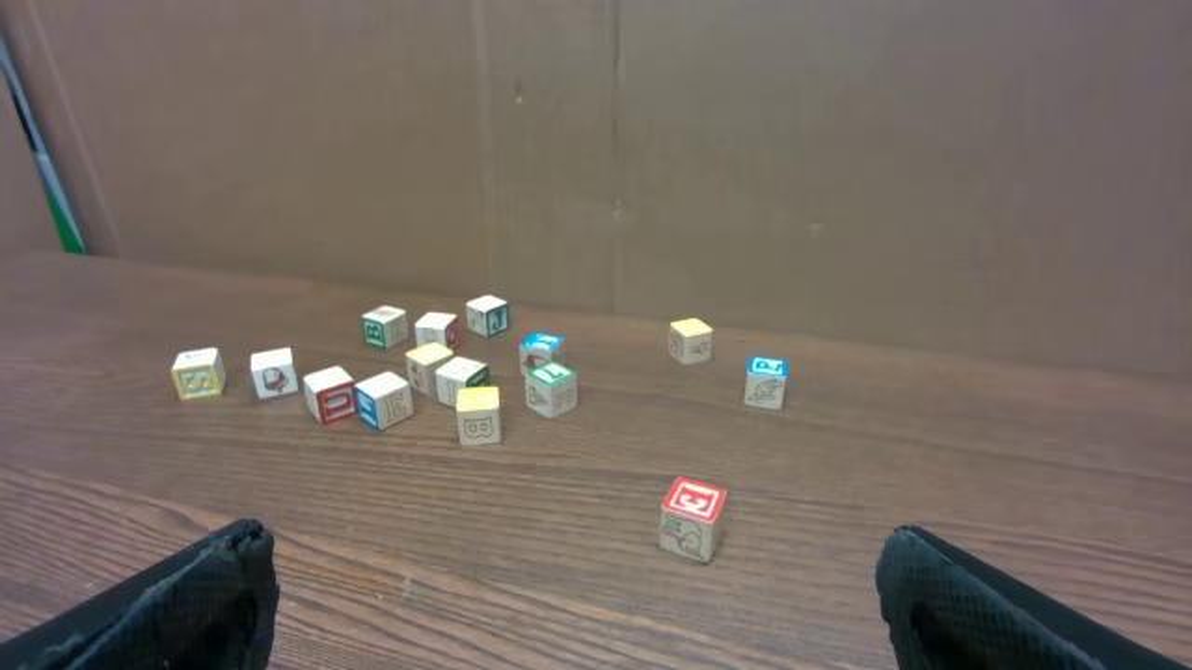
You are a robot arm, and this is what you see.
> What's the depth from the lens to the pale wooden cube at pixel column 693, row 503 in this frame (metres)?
About 0.333 m
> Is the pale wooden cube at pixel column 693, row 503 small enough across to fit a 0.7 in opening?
No
